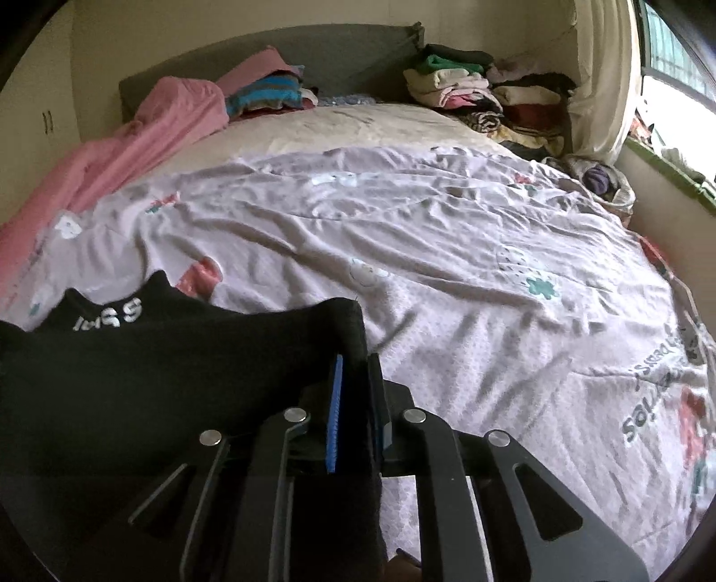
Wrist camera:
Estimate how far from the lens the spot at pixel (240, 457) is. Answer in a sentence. Looking through the camera, the spot at pixel (240, 457) is about 62 mm away.
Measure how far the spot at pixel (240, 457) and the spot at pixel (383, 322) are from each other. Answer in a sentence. The vector from the spot at pixel (240, 457) to the spot at pixel (383, 322) has a length of 119 mm.
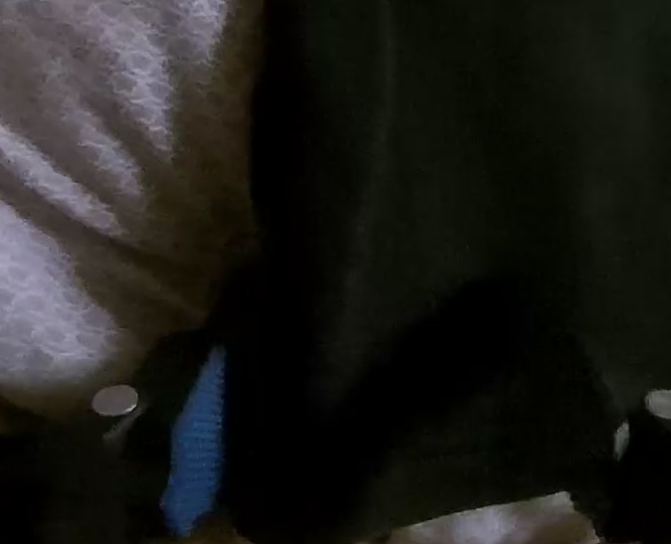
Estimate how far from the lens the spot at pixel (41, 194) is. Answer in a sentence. Looking through the camera, the spot at pixel (41, 194) is about 94 mm away.
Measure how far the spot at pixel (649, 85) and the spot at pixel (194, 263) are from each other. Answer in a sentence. The vector from the spot at pixel (649, 85) to the spot at pixel (194, 263) has a length of 113 mm.
